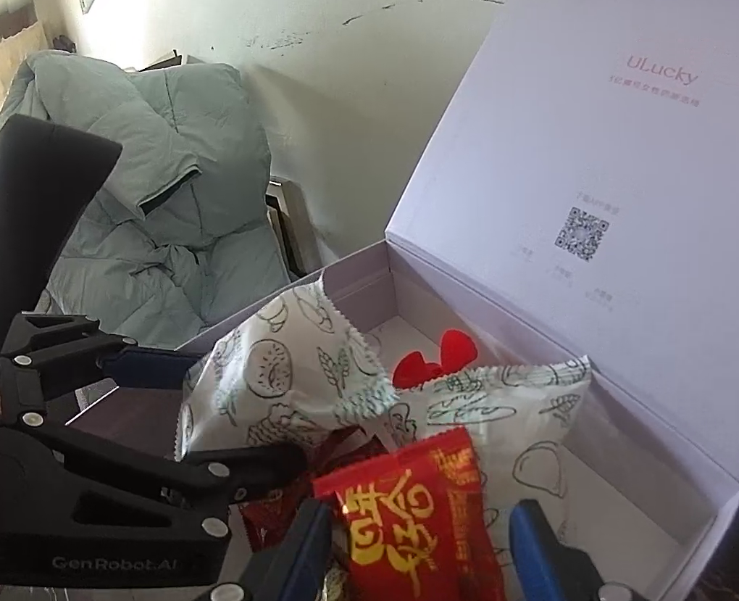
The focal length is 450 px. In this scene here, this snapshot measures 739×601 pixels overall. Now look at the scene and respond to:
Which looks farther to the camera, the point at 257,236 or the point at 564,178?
the point at 257,236

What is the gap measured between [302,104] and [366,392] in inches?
23.64

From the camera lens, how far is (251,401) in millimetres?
154

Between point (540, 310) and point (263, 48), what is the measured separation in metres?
0.68

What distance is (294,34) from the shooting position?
0.57 meters

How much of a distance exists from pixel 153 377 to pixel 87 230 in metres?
0.54

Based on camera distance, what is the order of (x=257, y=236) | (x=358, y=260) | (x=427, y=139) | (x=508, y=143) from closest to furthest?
1. (x=508, y=143)
2. (x=358, y=260)
3. (x=427, y=139)
4. (x=257, y=236)

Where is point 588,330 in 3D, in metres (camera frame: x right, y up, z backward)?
(0.086, -0.009, -0.160)

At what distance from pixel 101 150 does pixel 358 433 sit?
0.13m

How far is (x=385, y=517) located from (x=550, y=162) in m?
0.16

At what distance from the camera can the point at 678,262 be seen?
13.6cm

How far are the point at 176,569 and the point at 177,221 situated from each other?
676mm

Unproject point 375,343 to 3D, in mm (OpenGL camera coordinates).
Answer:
(4, -26, -266)

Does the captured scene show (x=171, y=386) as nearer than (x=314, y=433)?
No

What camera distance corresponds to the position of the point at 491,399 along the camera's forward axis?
5.94 inches

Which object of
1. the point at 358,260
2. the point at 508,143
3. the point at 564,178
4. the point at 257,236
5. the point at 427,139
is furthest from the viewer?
the point at 257,236

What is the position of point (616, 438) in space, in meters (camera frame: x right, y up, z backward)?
(0.101, -0.053, -0.155)

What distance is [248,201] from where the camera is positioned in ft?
2.48

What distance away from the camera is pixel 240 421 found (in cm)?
15.3

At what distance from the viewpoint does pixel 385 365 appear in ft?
0.82

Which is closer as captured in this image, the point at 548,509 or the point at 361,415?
the point at 548,509

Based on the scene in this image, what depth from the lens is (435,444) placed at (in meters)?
0.14

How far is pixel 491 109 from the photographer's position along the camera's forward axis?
0.21 m
